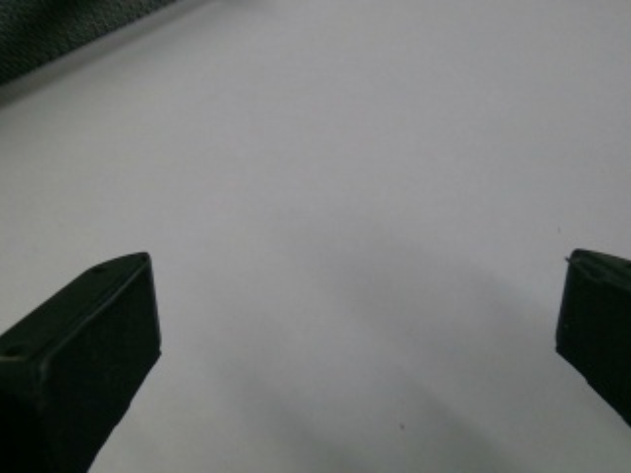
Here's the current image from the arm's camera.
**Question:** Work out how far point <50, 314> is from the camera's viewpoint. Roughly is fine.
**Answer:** ~3 inches.

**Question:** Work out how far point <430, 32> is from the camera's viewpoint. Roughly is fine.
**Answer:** ~10 inches.

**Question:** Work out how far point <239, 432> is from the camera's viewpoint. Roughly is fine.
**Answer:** ~5 inches.

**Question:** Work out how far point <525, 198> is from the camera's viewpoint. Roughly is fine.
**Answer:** ~7 inches.

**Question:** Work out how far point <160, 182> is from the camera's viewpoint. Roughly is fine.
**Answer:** ~8 inches.

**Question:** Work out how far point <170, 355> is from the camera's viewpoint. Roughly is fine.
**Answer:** ~6 inches.

